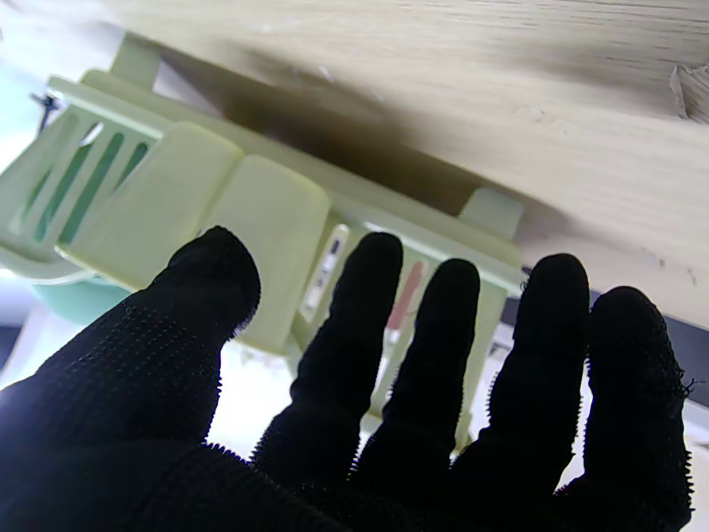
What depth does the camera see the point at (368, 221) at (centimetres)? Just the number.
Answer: 28.3
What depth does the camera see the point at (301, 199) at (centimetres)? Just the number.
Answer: 25.1
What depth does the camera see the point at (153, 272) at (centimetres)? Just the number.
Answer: 22.3
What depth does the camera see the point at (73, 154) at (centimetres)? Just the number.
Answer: 32.9
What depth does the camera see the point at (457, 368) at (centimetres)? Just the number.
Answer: 13.2
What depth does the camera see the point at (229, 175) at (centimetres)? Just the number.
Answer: 24.4
